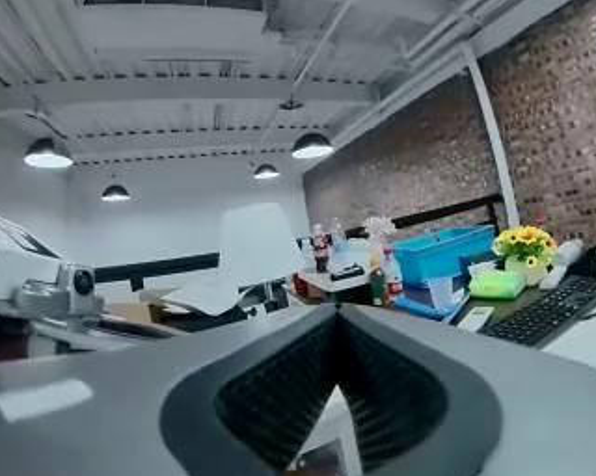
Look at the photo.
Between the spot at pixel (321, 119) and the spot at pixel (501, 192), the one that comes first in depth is the spot at pixel (501, 192).
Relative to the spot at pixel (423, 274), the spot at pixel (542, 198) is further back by 0.96 m.
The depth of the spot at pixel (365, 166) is 4.55 m.
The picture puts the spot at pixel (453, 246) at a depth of 0.98 m.
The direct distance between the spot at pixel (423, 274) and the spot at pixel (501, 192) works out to 2.12 m.
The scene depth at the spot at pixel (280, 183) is 5.71 m.
